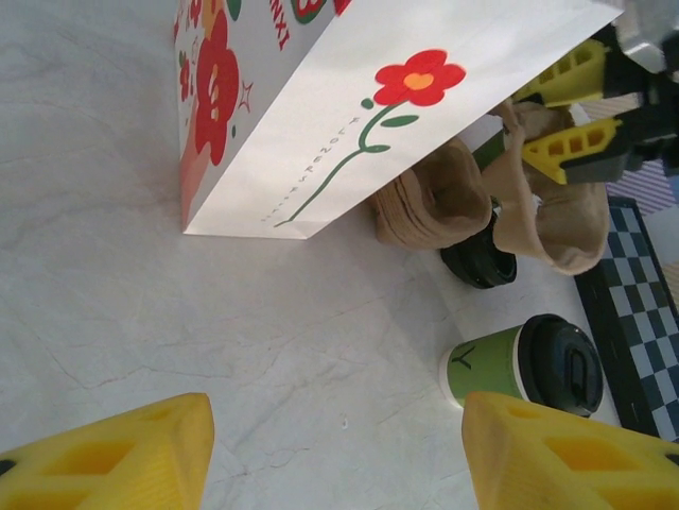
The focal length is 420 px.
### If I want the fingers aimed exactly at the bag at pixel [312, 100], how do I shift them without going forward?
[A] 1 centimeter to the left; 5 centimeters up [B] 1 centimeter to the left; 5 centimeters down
[A]

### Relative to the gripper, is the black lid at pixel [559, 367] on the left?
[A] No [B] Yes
[A]

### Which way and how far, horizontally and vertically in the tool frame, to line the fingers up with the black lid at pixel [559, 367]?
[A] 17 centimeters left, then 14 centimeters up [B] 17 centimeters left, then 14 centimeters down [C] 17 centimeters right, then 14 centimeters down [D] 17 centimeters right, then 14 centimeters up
[C]

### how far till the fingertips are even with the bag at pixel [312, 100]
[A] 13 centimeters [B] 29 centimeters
[A]

